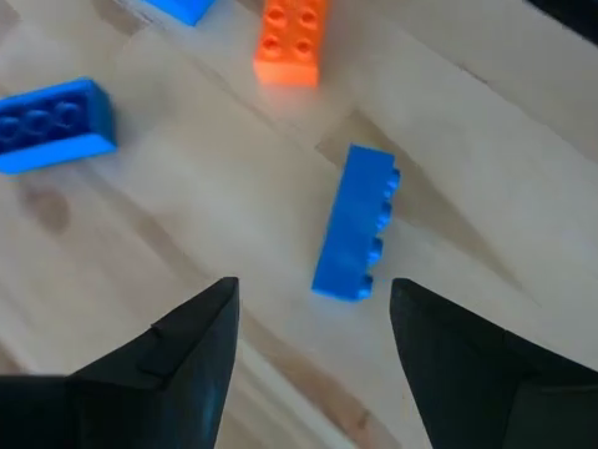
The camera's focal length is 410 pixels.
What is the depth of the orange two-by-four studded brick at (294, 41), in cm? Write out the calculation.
True size: about 3.0 cm
Edges: (260, 37), (320, 44)
Size in pixels = sqrt((320 - 260)^2 + (44 - 37)^2) = 60 px
Distance = focal length * true size / size in pixels = 410 * 3.0 / 60 = 20.5 cm
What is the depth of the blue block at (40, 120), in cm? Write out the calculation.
True size: about 3.7 cm
Edges: (34, 91), (51, 164)
Size in pixels = sqrt((51 - 34)^2 + (164 - 91)^2) = 75 px
Distance = focal length * true size / size in pixels = 410 * 3.7 / 75 = 20.2 cm
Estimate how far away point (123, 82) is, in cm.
22.9
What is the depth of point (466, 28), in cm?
21.5
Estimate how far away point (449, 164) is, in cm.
20.3
